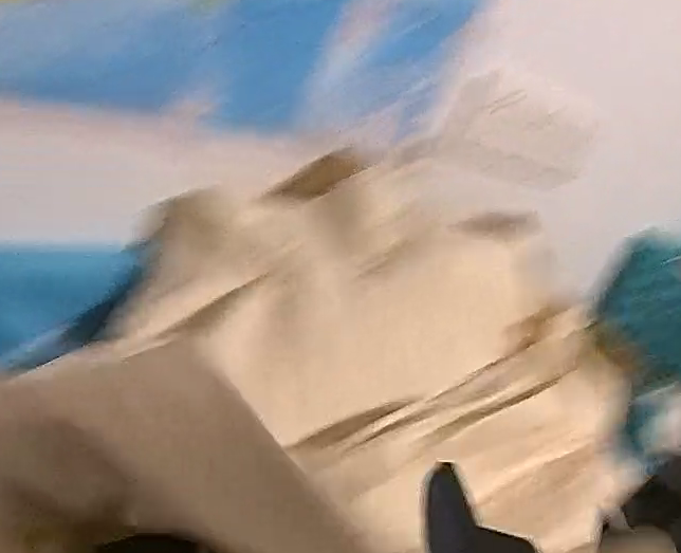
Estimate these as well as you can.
Between the cream shirt at (369, 357) and pixel (252, 264), the distance is 104 mm.
The cream shirt at (369, 357) has a depth from the camera of 441 mm.
The z-distance from the camera to pixel (252, 264) is 452 mm.
Between pixel (352, 446) and pixel (223, 204), the distance is 199 mm.
The segment joining pixel (376, 238) and pixel (466, 350) has a length of 108 mm.
The distance from pixel (155, 173) to pixel (240, 108) is 82 mm.
The distance from the camera to pixel (466, 350) is 473 mm.
